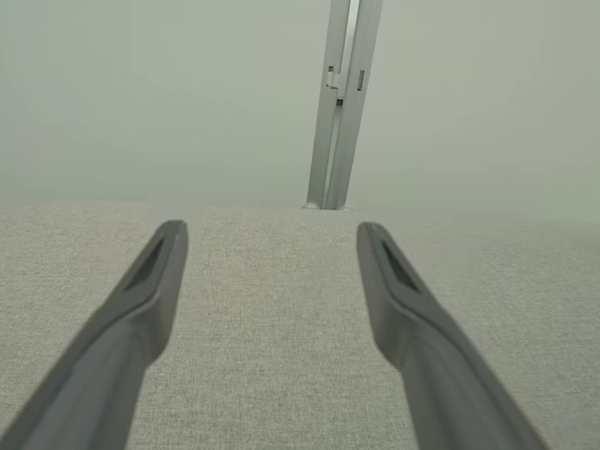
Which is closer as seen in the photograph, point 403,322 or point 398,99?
point 403,322

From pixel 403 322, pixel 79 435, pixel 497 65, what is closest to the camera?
pixel 79 435

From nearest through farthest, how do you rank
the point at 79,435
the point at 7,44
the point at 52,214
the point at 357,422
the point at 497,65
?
the point at 79,435 < the point at 357,422 < the point at 52,214 < the point at 7,44 < the point at 497,65

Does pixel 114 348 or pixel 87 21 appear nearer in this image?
pixel 114 348

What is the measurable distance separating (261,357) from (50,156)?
662 millimetres

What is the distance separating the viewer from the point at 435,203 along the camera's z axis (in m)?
0.876

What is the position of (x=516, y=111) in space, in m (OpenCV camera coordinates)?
(0.397, -0.211, 0.807)

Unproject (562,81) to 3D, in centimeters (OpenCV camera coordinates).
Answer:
(47.2, -26.0, 79.2)

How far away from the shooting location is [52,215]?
1.426 feet

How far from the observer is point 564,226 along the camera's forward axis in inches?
22.61

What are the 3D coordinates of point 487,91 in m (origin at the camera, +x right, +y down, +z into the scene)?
(0.334, -0.241, 0.782)

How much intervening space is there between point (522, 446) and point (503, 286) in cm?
37.3

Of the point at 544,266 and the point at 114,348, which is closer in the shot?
the point at 114,348

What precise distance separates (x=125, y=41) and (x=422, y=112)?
534mm

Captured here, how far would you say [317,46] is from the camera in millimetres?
717

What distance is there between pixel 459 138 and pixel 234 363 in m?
0.684

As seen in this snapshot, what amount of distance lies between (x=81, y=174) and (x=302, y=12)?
494 millimetres

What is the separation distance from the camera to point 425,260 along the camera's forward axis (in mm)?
429

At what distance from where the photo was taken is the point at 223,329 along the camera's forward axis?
306 millimetres

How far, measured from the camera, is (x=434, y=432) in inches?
2.76

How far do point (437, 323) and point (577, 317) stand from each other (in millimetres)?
363

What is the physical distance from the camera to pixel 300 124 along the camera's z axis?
77.5cm

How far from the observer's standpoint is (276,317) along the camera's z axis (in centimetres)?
32.4
